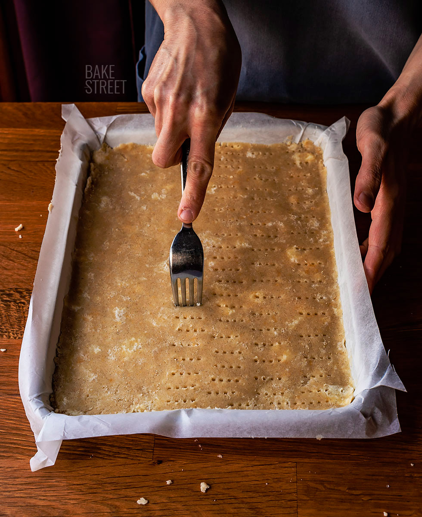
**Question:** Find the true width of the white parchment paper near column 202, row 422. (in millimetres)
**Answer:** About 256 mm across.

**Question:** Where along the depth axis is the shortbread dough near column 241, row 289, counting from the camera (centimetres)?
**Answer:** Looks like 57.0 cm.

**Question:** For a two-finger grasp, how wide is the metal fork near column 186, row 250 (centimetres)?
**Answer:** Maybe 2.3 cm.

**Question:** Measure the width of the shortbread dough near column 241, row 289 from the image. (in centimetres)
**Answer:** Probably around 21.3 cm.

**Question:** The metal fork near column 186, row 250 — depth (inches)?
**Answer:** 21.3 in, roughly.

